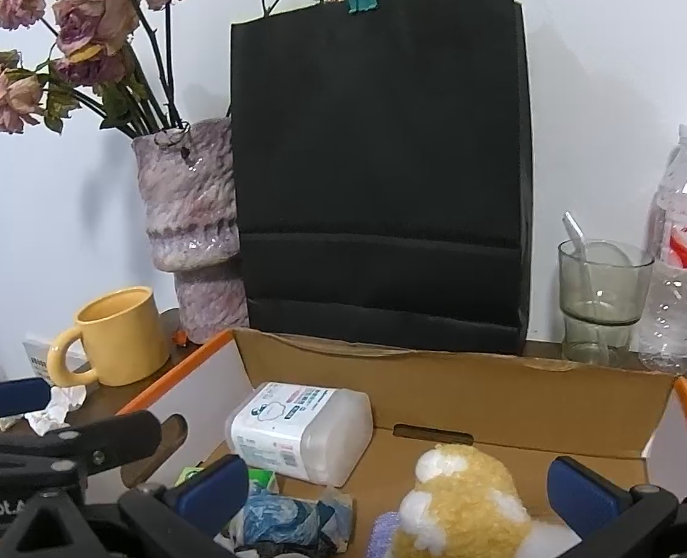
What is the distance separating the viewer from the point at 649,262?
1.064ft

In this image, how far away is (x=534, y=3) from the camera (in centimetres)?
33.5

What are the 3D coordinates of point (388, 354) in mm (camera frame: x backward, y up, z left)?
(-300, -50, -29)

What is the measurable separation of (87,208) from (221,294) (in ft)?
1.366

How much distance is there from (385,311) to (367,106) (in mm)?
166

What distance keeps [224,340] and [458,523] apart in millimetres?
239

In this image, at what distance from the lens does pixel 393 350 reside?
0.299m

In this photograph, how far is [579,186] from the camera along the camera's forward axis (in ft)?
1.238

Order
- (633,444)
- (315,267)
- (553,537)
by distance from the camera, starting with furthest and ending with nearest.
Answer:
(315,267) → (633,444) → (553,537)

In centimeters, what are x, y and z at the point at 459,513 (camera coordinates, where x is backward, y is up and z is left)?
(-15.6, -9.0, -4.4)

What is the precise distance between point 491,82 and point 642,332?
250mm

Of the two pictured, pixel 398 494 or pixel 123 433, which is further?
pixel 398 494

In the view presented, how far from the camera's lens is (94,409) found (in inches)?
15.72

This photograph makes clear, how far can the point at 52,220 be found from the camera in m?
0.776

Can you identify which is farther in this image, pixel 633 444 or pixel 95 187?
pixel 95 187

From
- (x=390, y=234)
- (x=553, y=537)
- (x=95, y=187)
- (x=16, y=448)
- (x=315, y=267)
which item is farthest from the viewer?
(x=95, y=187)

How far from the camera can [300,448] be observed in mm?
259

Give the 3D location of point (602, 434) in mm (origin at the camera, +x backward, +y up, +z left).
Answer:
(-253, -98, -168)

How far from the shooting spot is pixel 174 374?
296mm

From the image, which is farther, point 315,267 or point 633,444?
point 315,267

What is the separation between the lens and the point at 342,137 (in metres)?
0.350

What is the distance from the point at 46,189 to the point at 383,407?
810mm

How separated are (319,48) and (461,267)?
210 mm
